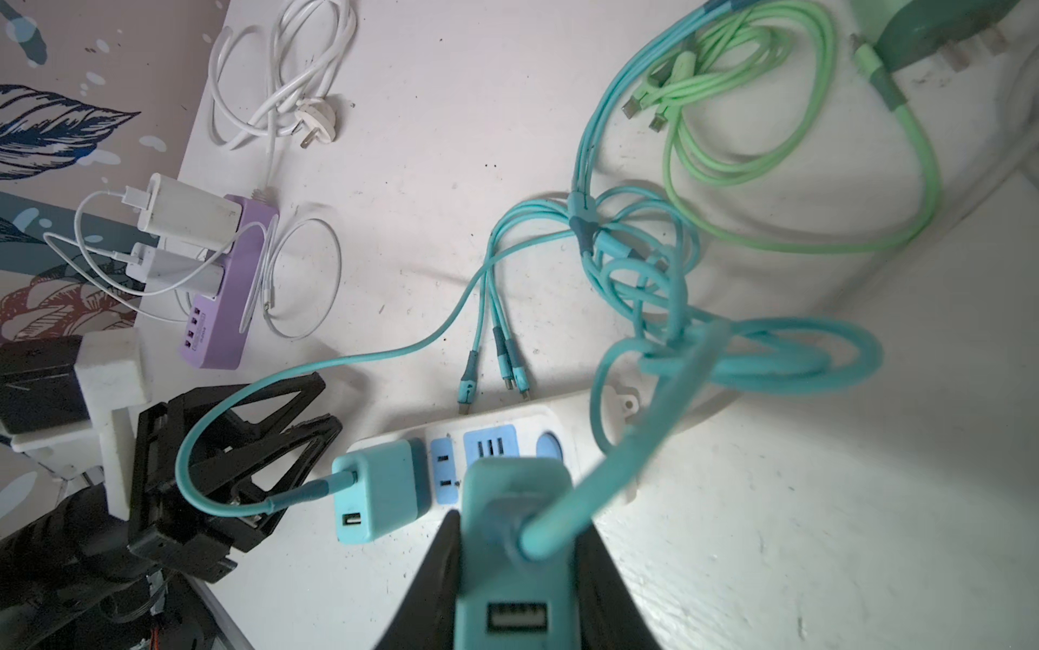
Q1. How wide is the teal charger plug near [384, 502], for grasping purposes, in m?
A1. 0.050 m.

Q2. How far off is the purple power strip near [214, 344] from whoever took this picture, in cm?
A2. 34.5 cm.

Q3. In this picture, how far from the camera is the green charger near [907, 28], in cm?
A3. 15.0 cm.

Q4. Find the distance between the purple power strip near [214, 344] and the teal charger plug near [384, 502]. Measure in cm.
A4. 27.8 cm.

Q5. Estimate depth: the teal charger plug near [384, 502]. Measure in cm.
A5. 18.8 cm.

